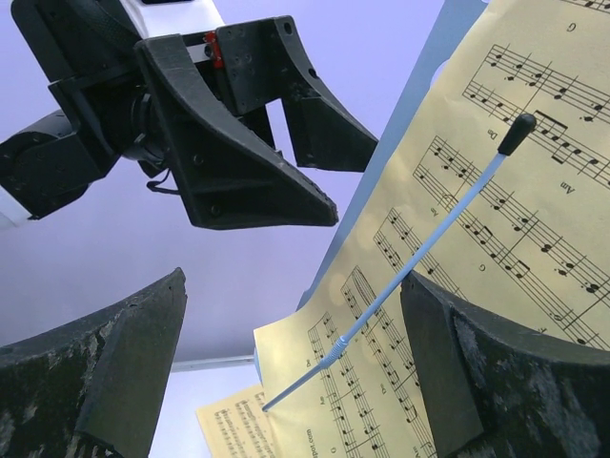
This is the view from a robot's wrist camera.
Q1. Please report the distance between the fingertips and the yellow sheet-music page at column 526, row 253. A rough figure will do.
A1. roughly 3 inches

